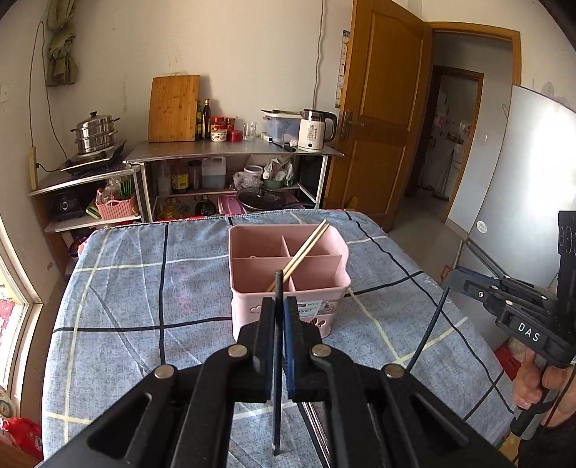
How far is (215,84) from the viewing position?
123.5cm

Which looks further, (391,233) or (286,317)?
(391,233)

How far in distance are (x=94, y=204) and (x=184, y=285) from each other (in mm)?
1084

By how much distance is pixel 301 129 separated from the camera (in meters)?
1.22

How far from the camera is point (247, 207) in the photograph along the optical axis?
132.4 centimetres

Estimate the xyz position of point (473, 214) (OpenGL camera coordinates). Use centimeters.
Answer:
(217.6, 25.5, -214.8)

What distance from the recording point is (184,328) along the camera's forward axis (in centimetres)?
30.2

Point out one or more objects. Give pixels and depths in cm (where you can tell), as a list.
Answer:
- blue checked tablecloth (126,286): 34.7 cm
- pink basket (242,286)

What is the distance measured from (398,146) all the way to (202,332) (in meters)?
1.79

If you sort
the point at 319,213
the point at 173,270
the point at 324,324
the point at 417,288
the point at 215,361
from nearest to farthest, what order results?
the point at 215,361 < the point at 324,324 < the point at 173,270 < the point at 417,288 < the point at 319,213

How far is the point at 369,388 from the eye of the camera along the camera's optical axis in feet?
0.21

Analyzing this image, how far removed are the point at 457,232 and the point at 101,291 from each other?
124.58 inches

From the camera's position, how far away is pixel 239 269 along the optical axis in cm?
28.1

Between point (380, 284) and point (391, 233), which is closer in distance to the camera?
point (380, 284)

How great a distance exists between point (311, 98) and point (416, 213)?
6.393ft

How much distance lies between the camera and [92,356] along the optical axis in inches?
8.56

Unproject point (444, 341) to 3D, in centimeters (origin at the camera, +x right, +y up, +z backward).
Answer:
(28.5, -18.8, -32.4)

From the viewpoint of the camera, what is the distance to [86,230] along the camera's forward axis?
1.06 metres
